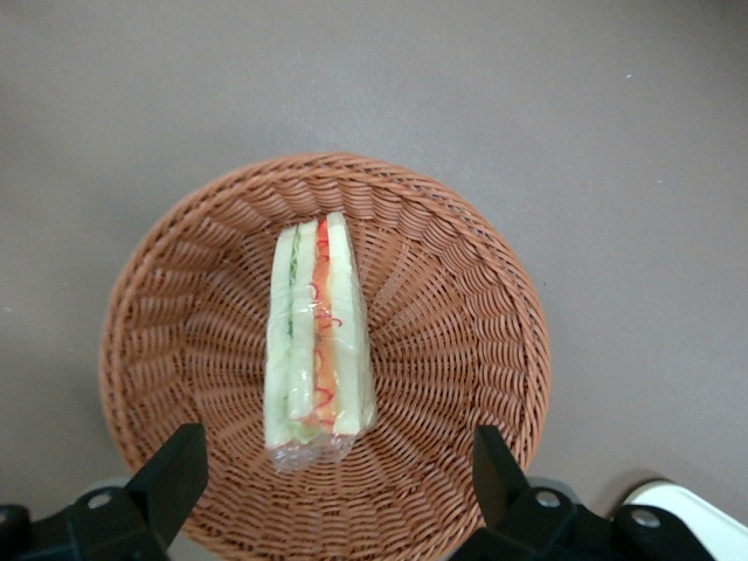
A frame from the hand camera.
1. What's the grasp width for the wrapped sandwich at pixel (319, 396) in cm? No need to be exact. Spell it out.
six centimetres
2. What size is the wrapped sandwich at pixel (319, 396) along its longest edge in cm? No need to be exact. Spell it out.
fifteen centimetres
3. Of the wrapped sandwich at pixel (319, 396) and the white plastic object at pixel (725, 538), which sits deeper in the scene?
the white plastic object
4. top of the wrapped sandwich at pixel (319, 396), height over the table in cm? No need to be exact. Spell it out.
thirteen centimetres
